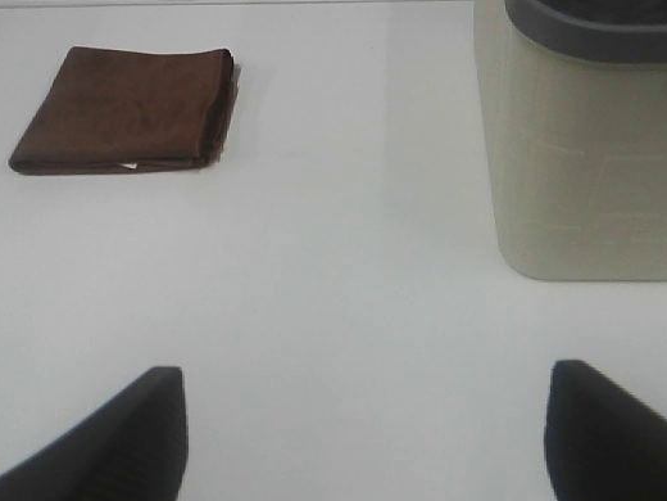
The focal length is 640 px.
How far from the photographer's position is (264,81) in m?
0.627

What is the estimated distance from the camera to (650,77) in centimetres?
31.0

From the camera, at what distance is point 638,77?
31.1 cm

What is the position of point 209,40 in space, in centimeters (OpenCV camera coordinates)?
(-12.9, -22.0, 67.9)

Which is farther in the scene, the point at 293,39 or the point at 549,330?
the point at 293,39

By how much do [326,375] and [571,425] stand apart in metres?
0.324

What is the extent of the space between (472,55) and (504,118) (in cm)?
25.1

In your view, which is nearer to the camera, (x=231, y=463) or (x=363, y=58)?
(x=231, y=463)

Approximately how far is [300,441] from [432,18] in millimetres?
467

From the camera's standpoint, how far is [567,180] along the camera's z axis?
1.220ft

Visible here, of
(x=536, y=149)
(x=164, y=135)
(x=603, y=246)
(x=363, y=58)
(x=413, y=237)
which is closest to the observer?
(x=536, y=149)

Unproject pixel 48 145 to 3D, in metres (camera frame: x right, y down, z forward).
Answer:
(-0.243, -0.089, 0.563)

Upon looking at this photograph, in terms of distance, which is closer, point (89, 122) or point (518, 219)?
point (518, 219)

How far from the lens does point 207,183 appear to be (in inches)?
21.51

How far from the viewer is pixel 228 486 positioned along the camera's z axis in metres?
0.388

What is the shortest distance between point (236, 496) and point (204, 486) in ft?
0.069

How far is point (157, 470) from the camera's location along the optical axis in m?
0.104

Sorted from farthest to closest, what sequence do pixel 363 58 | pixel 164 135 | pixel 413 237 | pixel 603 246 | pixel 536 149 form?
pixel 363 58, pixel 164 135, pixel 413 237, pixel 603 246, pixel 536 149

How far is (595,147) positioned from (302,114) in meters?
0.305

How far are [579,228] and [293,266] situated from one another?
0.672ft

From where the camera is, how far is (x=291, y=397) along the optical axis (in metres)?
0.418

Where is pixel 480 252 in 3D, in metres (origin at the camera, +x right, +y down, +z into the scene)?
(0.110, 0.001, 0.474)

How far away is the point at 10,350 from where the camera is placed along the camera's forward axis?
46.2 cm
